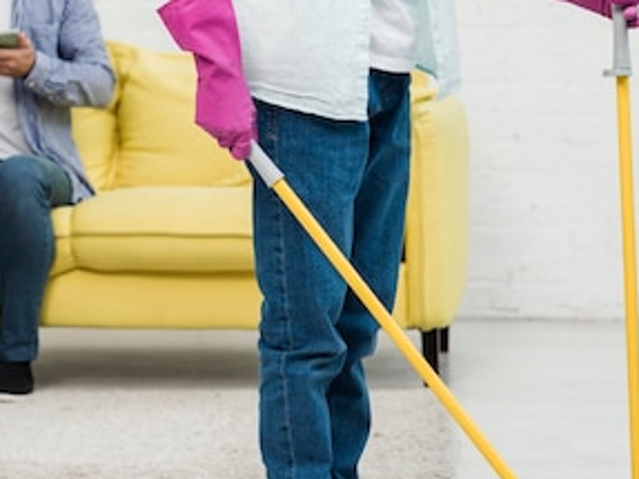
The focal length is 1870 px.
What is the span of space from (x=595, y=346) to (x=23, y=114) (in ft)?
5.02

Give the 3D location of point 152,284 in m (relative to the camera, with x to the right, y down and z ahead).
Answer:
(-0.35, 0.09, 3.91)

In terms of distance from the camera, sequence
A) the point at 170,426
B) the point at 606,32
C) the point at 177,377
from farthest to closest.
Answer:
the point at 606,32, the point at 177,377, the point at 170,426

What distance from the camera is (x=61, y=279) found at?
393 cm

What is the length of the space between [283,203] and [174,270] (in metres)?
1.67

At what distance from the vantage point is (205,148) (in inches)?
171

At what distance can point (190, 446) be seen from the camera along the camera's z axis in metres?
3.28

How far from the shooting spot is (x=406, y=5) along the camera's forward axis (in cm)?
228

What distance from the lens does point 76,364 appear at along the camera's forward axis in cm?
436

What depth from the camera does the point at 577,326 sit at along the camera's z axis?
496 centimetres

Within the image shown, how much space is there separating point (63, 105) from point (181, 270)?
1.56 feet

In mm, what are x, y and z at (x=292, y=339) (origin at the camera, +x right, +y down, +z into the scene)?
(-33, 122, 2283)

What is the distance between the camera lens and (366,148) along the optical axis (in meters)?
2.28

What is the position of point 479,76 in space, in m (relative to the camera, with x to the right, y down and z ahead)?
(0.43, -0.43, 5.01)

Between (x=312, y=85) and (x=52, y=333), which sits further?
(x=52, y=333)

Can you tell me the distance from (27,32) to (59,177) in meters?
0.33

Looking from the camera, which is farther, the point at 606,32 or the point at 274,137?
the point at 606,32

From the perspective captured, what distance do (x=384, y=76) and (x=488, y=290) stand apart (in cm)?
280

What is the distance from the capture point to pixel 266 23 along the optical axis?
2.22 metres

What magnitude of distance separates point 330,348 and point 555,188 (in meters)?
2.82

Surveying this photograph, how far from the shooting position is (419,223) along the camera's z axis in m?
3.92

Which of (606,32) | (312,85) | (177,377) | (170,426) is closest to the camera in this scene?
(312,85)
